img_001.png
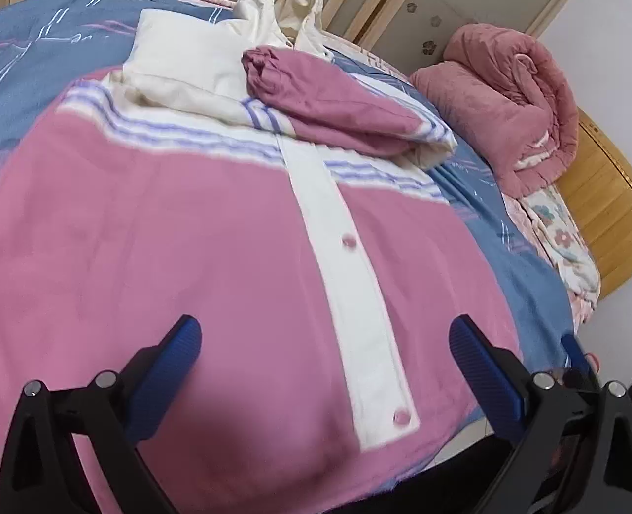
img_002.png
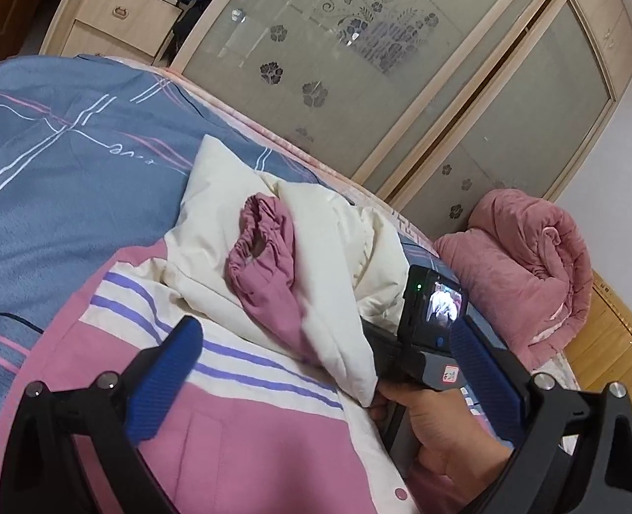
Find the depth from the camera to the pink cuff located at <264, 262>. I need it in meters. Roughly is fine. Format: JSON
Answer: {"result_m": 0.26}
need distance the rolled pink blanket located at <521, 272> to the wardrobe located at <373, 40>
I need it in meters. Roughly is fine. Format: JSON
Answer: {"result_m": 0.89}
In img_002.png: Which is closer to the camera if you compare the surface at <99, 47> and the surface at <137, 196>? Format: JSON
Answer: {"result": "surface at <137, 196>"}
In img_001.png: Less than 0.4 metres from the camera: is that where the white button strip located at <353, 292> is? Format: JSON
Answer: {"result": true}
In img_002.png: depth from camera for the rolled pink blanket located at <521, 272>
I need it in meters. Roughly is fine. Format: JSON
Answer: {"result_m": 0.82}
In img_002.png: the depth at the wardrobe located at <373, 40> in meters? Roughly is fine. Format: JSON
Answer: {"result_m": 0.78}
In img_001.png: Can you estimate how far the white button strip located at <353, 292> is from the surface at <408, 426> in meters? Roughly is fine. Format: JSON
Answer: {"result_m": 0.12}
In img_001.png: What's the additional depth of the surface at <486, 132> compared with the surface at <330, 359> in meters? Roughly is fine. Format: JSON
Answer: {"result_m": 0.54}
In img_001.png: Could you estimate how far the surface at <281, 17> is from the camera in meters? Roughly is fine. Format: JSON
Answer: {"result_m": 0.44}
